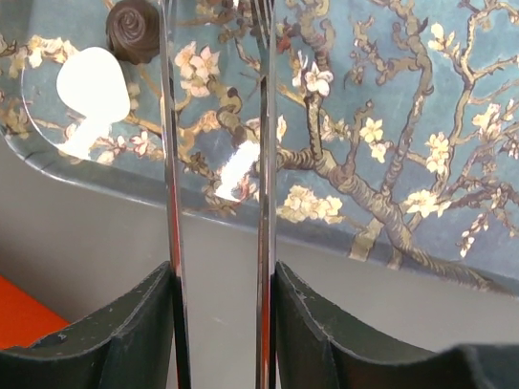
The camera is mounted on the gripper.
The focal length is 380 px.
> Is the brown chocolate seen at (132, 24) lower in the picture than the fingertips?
no
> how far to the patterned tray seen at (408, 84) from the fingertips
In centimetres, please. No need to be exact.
around 16cm
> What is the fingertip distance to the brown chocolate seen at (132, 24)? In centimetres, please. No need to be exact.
around 12cm
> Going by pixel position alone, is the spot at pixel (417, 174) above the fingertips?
yes
